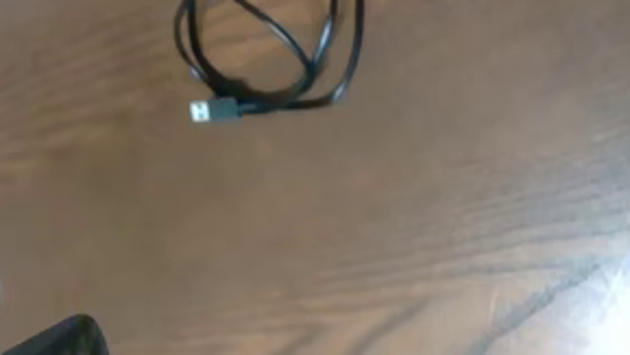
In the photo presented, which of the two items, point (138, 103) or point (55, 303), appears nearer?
point (138, 103)

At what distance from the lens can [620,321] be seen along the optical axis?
0.360 meters

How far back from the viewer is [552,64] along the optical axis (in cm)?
35.2

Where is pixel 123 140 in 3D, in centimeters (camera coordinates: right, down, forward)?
(-13.9, -2.9, 56.0)

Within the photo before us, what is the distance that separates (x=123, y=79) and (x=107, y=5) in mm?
55

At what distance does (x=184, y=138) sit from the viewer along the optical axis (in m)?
0.523

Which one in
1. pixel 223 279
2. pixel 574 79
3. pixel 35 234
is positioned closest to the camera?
pixel 574 79

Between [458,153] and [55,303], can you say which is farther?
[55,303]

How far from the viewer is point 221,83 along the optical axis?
19.29 inches

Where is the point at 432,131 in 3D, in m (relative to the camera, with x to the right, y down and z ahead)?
(0.068, -0.026, 0.403)

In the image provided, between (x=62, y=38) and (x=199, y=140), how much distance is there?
0.153 m

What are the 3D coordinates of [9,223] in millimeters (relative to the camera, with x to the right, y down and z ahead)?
(-256, 37, 667)

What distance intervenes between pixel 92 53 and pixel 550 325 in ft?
1.264

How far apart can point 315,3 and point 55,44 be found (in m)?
0.248

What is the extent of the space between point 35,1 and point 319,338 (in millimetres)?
343

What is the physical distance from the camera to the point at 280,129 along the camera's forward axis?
0.469 metres

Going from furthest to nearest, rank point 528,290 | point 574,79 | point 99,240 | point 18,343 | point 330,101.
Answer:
point 18,343 → point 99,240 → point 330,101 → point 528,290 → point 574,79

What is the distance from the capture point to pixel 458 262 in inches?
16.19

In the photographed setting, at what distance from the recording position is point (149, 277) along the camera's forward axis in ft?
1.886

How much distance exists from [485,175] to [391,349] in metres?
0.135

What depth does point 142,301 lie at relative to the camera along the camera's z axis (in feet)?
1.917

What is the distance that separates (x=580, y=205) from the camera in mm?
359

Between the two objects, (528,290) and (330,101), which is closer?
(528,290)
